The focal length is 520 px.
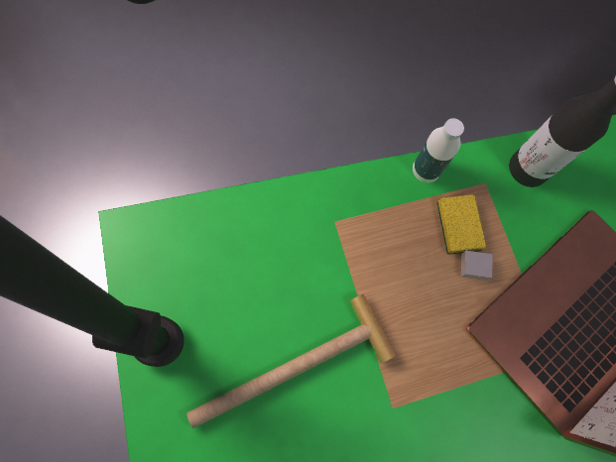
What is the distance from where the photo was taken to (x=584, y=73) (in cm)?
190.9

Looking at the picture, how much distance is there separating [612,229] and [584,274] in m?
0.10

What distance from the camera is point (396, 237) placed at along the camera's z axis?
89.8cm

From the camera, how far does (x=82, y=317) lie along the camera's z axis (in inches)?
18.60

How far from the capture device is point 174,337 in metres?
0.80

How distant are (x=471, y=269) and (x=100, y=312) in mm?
595

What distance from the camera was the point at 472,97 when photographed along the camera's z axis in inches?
73.02

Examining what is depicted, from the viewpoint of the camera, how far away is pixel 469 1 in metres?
1.98

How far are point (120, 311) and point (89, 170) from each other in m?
1.29

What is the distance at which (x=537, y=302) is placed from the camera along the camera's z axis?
2.833 feet

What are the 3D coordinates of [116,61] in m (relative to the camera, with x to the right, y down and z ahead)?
(-0.660, -0.584, 1.824)

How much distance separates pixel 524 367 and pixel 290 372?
379 mm

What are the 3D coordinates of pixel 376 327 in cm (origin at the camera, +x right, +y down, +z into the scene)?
(10.9, 15.4, 82.5)

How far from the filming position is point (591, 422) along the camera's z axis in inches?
30.67

